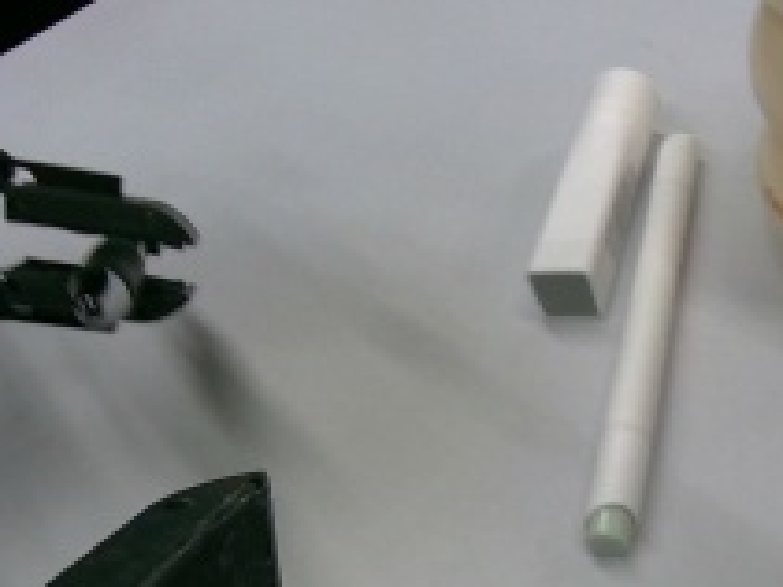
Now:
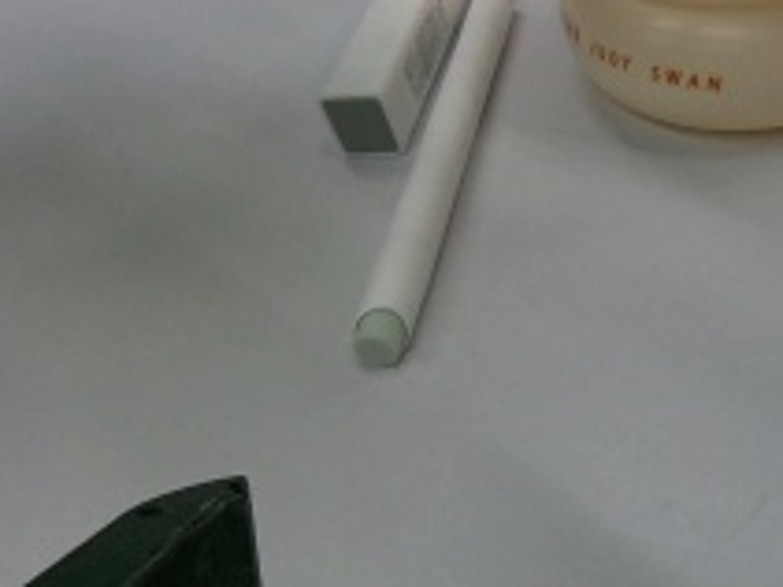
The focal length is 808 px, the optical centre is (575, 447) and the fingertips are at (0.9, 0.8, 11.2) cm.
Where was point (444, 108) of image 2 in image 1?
[646, 279]
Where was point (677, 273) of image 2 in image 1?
out of view
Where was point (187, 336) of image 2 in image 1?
[413, 509]
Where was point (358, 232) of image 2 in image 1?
[567, 402]
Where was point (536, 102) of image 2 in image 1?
[732, 262]
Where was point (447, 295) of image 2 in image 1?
[666, 480]
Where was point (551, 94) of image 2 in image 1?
[745, 253]
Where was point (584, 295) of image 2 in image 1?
out of view
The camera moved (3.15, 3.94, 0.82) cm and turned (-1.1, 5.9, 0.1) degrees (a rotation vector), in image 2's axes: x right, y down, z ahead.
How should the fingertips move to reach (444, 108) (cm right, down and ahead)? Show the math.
Same point in image 1: (646, 279)
Lens distortion: small
With the camera's turn undone = (646, 279) rotated by (1.1, -5.9, -0.1) degrees = (562, 263)
Disparity in y = 263 − 108 = 155 px
Pixels from centre = 263 − 447 = -184 px
Depth = (focal length × move down − pixels from centre × move ahead) ÷ disparity = (808 × 3.94 − (-184) × 0.82) ÷ 155 = (3183.52 − (-150.88)) ÷ 155 = 3334.4 ÷ 155 = 21.5 cm
Right of the camera = (x − centre x) × depth ÷ focal length = (444 − 575) × 21.5 ÷ 808 = -3.5 cm
Down from the camera = (y − centre y) × depth ÷ focal length = (108 − 447) × 21.5 ÷ 808 = -9.0 cm
From the fingertips = (right, down, depth) − fingertips = (-3.5, -9.0, 21.5) − (0.9, 0.8, 11.2) = (-4.4, -9.8, 10.3) cm
Between the fingers? no
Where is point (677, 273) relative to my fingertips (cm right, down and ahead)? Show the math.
Same point in image 1: out of view, so can't triangulate
Estimated depth ≈ 18.1 cm
Right of the camera = (x − centre x) × depth ÷ focal length = (677 − 575) × 18.1 ÷ 808 = 2.3 cm
Down from the camera = (y − centre y) × depth ÷ focal length = (273 − 447) × 18.1 ÷ 808 = -3.9 cm
From the fingertips = (right, down, depth) − fingertips = (2.3, -3.9, 18.1) − (0.9, 0.8, 11.2) = (1.4, -4.7, 6.9) cm
Between the fingers? no
